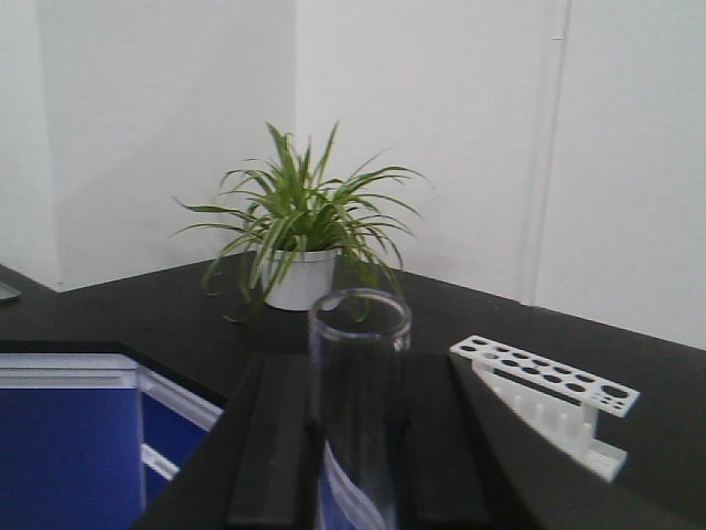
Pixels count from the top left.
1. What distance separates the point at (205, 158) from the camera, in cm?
137.1 centimeters
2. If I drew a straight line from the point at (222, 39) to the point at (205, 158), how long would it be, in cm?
29.3 centimeters
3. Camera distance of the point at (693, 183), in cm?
102.7 centimeters
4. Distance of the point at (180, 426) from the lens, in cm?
93.1 centimeters
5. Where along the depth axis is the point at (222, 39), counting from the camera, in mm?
1341 millimeters
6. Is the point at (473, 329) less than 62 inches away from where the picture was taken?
yes
